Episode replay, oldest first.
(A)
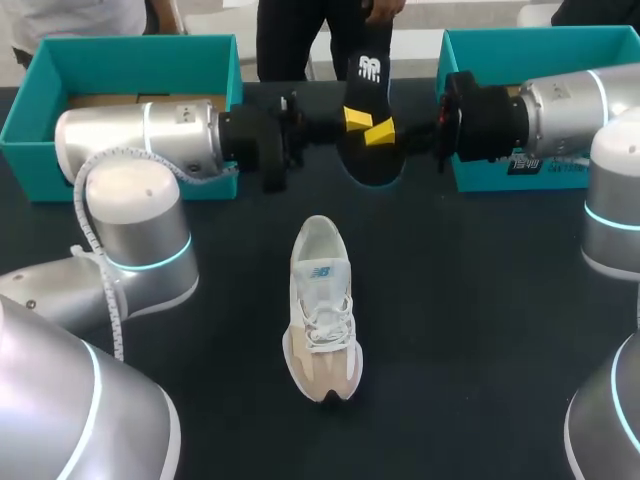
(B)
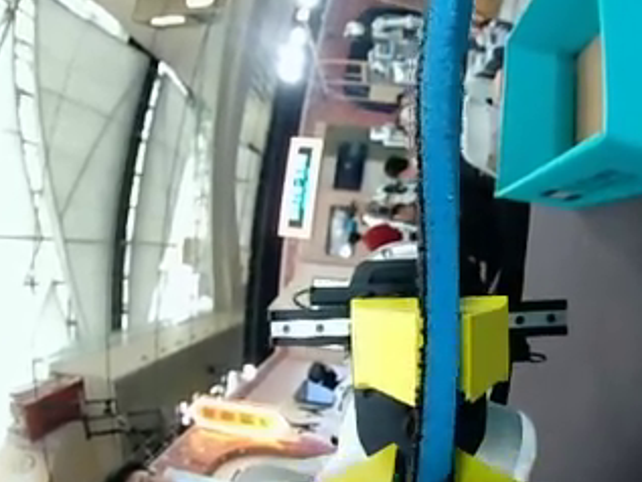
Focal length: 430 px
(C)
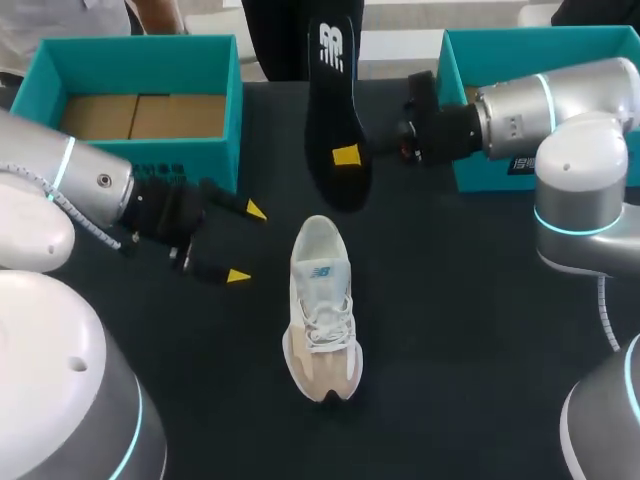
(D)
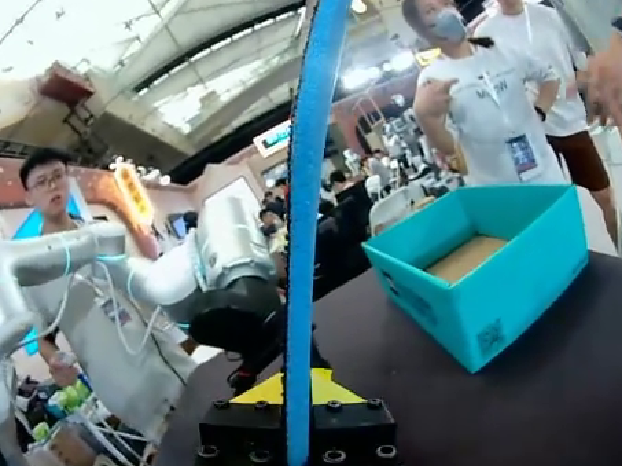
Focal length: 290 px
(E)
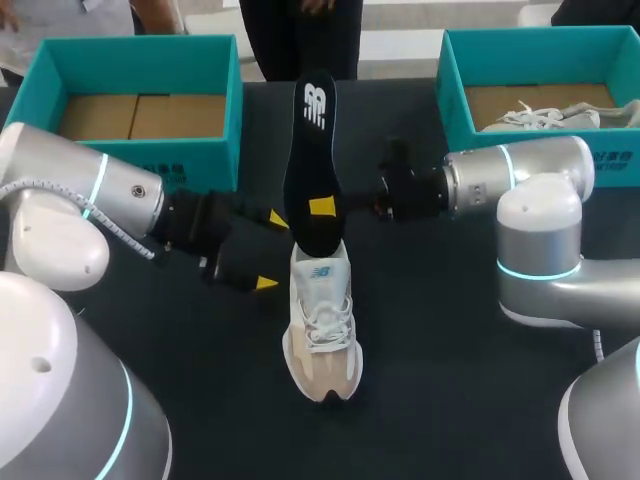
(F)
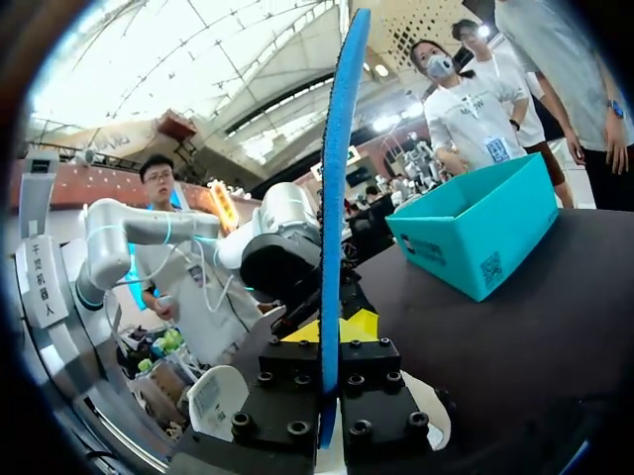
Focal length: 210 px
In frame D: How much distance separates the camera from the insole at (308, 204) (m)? 0.07 m
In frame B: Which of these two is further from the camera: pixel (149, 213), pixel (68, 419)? pixel (149, 213)
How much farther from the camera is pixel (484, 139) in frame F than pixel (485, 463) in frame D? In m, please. 0.38 m
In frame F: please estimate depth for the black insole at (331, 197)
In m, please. 0.06 m
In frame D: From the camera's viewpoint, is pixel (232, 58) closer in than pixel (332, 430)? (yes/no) no
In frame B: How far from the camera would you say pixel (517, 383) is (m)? 0.79 m
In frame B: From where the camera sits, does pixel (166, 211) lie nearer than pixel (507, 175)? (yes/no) no
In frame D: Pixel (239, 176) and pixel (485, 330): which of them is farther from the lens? pixel (239, 176)
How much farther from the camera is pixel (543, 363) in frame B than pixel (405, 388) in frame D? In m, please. 0.31 m
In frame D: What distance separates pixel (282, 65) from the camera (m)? 6.39 m
